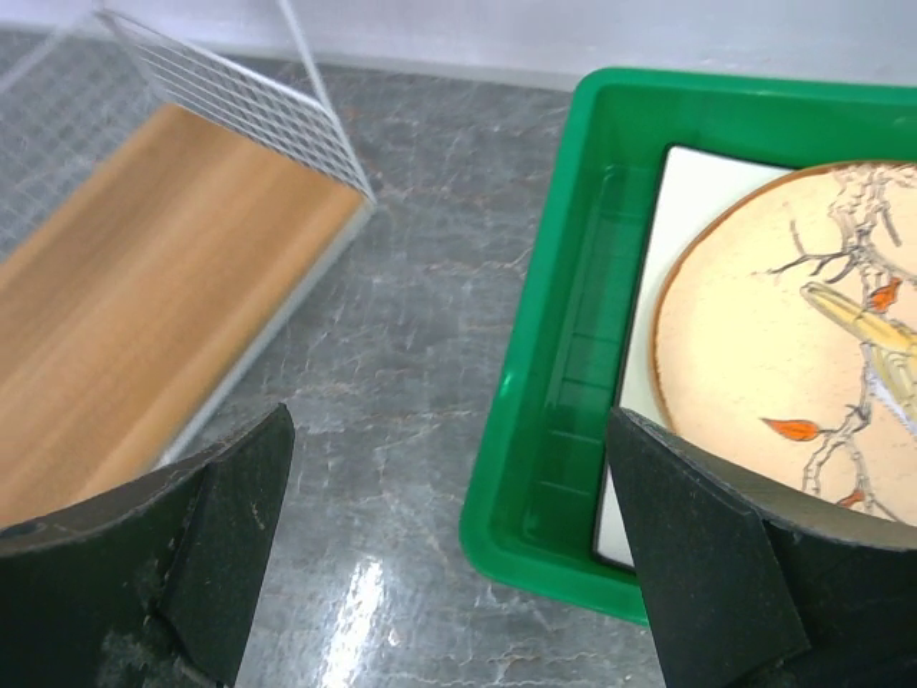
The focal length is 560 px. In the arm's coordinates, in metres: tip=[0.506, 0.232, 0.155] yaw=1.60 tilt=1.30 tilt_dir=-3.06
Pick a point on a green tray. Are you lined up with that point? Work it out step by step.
Green tray: at (533, 490)
Spot straight below the gripper: (483, 479)
Gap right in the image ≈ 0.017 m
Gap up in the image ≈ 0.005 m
Image right, in the arm's axes = (cos(yaw), sin(yaw)) = (cos(1.60), sin(1.60)) = (-0.029, 1.000)
Image up, in the arm's axes = (-sin(yaw), cos(yaw)) = (-1.000, -0.029)
Move = gap right × image right + gap up × image up = 0.017 × (-0.029, 1.000) + 0.005 × (-1.000, -0.029) = (-0.005, 0.017) m
Target = tip + move = (0.506, 0.232) + (-0.005, 0.017) = (0.501, 0.249) m
Length of the move = √((-0.005)² + 0.017²) = 0.018 m
Lined up (within 0.02 m)? 0.018 < 0.02, so yes
